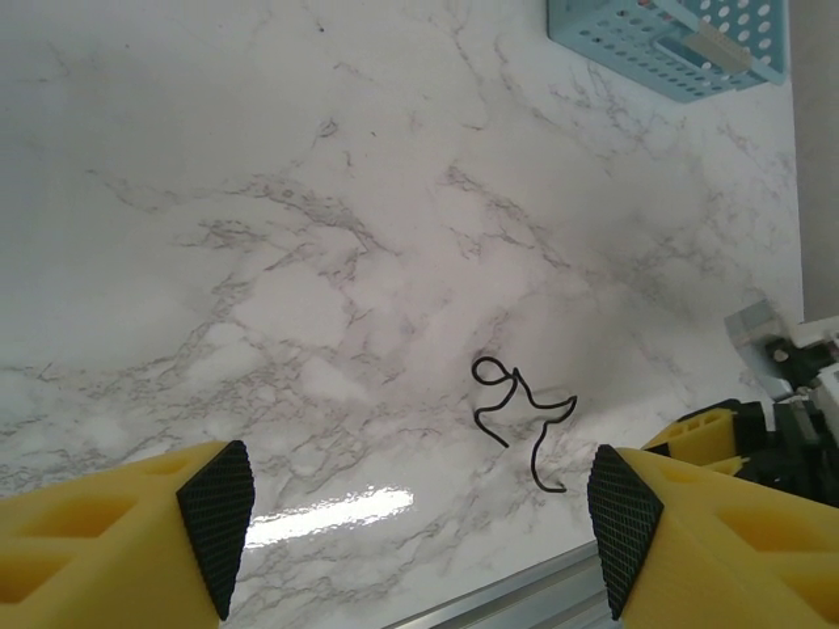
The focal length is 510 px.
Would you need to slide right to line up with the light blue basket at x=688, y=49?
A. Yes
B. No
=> A
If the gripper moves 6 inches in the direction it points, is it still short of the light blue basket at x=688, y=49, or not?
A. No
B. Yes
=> B
